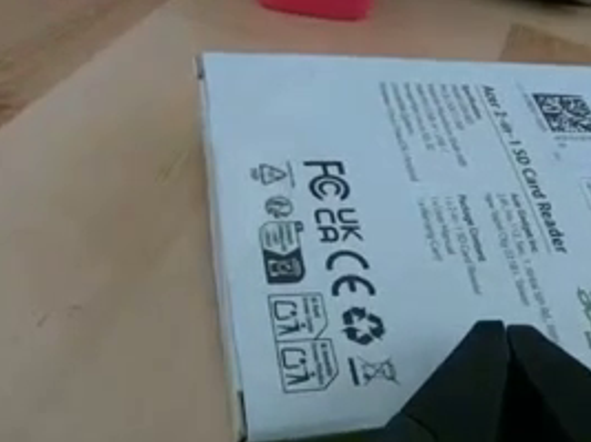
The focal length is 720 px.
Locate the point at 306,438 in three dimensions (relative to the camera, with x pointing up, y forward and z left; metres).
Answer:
(-0.032, 0.105, -0.002)

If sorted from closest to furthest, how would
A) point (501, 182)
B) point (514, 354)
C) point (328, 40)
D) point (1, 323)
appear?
point (514, 354)
point (1, 323)
point (501, 182)
point (328, 40)

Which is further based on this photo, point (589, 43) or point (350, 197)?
point (589, 43)

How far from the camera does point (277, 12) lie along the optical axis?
0.223m

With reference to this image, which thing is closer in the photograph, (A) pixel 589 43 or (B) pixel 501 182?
(B) pixel 501 182

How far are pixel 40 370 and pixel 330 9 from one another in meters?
0.148

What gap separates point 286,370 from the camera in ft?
0.367

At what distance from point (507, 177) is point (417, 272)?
0.037 m

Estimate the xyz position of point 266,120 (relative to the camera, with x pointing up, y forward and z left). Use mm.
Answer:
(21, 158, 5)

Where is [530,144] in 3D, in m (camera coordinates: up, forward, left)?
(0.018, 0.160, -0.054)

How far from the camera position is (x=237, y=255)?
0.128m

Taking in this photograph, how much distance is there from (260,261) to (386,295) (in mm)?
22

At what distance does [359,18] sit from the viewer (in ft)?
0.740

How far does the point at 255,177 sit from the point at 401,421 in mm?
79

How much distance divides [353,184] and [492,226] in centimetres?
2.9

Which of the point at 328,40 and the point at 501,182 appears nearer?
the point at 501,182

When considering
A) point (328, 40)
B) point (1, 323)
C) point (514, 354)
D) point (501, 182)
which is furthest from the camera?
point (328, 40)

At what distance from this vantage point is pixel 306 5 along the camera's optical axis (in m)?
0.223

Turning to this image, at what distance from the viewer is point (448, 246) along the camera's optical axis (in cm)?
13.6

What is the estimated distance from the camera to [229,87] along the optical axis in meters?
0.165

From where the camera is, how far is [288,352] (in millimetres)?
114

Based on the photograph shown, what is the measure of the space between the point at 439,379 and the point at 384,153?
0.260ft

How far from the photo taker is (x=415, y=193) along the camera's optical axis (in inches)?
5.75
